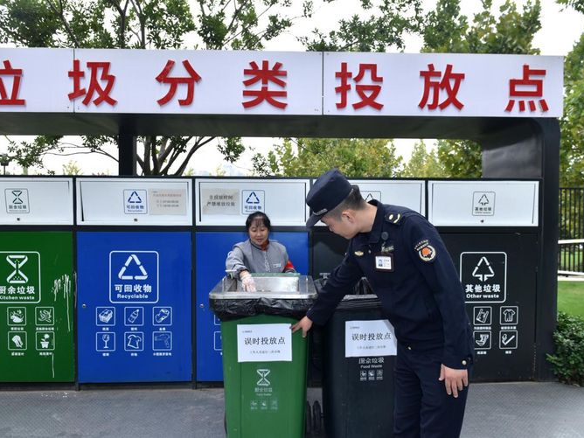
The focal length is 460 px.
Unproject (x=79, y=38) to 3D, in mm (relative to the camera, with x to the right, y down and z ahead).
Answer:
(-3985, -3386, 8664)

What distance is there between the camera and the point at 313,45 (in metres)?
9.23

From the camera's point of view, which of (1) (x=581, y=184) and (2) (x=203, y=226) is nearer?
(2) (x=203, y=226)

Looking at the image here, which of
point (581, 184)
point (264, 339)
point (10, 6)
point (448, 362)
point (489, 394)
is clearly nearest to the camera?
point (448, 362)

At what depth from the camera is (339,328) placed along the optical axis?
10.0 feet

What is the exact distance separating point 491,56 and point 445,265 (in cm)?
272

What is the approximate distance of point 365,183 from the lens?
4294 mm

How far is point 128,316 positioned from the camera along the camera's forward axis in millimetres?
4266

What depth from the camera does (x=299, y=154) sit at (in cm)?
1579

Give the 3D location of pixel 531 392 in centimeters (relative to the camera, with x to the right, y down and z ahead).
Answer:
(220, 159, 417)

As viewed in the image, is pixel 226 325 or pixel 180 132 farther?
pixel 180 132

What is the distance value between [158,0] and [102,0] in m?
1.05

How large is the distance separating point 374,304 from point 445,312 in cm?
96

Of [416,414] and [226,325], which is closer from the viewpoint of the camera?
[416,414]

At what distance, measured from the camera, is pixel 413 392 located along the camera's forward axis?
2.46m

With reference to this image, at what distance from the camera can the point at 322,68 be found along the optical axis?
13.0 feet

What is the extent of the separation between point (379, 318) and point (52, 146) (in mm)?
8563

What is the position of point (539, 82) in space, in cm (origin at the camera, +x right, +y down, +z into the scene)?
(221, -121, 404)

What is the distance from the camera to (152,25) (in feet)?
28.5

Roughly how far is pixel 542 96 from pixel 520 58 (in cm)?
40

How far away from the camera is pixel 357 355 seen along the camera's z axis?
3.04 m

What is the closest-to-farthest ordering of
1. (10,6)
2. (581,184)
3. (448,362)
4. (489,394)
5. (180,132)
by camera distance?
(448,362)
(489,394)
(180,132)
(10,6)
(581,184)

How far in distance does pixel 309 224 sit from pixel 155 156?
758 centimetres
